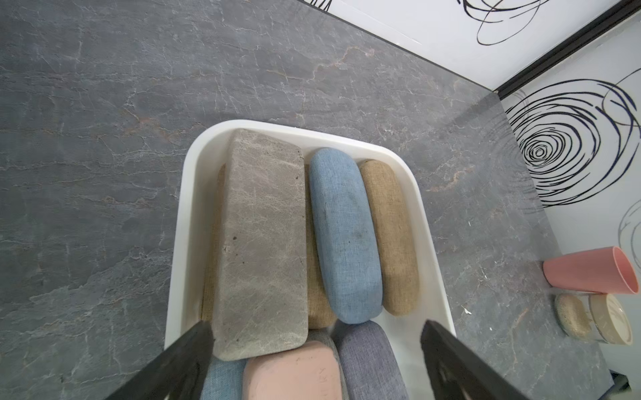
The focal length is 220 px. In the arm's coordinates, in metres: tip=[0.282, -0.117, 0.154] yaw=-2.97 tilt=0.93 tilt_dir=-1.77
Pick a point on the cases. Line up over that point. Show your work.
Cases: pixel (341, 235)
Spot straight below the gripper: (273, 316)
Offset right in the image ≈ 0.057 m
Offset up in the image ≈ 0.059 m
Image right, in the arm's axes = (cos(yaw), sin(yaw)) = (cos(-2.97), sin(-2.97)) = (-0.985, -0.171)
Image up, in the arm's axes = (-sin(yaw), cos(yaw)) = (0.171, -0.985)
Move = offset right × image right + offset up × image up = 0.057 × (-0.985, -0.171) + 0.059 × (0.171, -0.985) = (-0.046, -0.068) m
New position = tip + move = (0.282, -0.117) + (-0.046, -0.068) = (0.236, -0.185) m
Distance to move = √((-0.046)² + (-0.068)²) = 0.082 m
Lined up to begin with (within 0.02 m)? 0.082 ≥ 0.02, so no
